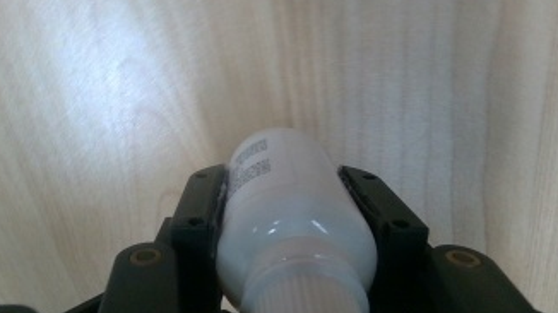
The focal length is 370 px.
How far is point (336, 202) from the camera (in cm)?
7.4
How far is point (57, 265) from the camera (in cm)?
14.0
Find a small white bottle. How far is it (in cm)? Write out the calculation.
Position in the image: (291, 233)
Edge pixels: (218, 257), (377, 257)
Size in pixels = 377 − 218 = 159 px
True size ≈ 3.2 cm
Depth = focal length × true size ÷ size in pixels = 370 × 3.2 ÷ 159 = 7.4 cm
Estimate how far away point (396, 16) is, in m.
0.112
